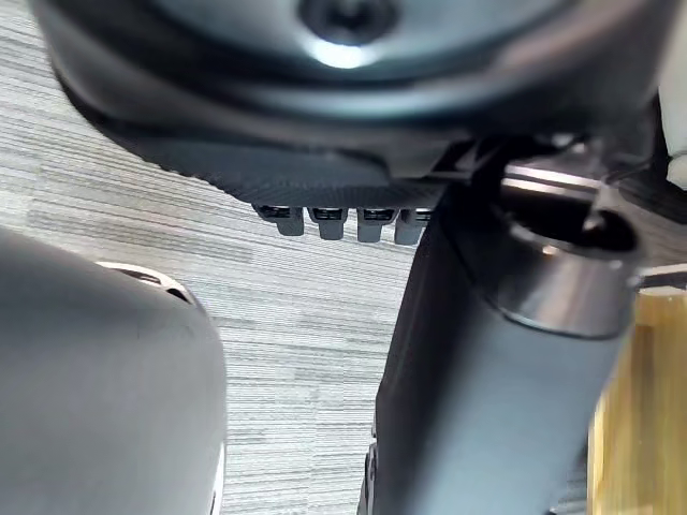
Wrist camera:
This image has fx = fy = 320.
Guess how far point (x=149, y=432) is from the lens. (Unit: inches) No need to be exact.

5 in, roughly.

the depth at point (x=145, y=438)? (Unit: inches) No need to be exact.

5 in, roughly.

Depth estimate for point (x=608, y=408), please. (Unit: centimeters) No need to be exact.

I'd estimate 71 cm.

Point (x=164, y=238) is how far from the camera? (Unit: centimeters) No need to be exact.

Maybe 51 cm.

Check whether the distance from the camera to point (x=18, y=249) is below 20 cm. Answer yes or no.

Yes.

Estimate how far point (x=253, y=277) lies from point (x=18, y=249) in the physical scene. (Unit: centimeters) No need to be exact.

Estimated: 46 cm.

